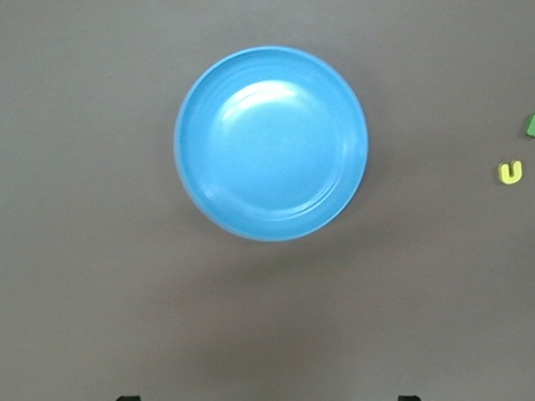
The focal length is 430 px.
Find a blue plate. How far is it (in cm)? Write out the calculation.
Pixel: (270, 125)
Edge pixels: (270, 47), (270, 240)
Span in the image = 240 − 47 = 193 px
True span ≈ 19.7 cm
Distance = focal length × true span / span in the image = 430 × 19.7 / 193 = 43.9 cm
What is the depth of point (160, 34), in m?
0.43
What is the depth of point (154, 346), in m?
0.54
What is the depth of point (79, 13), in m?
0.42
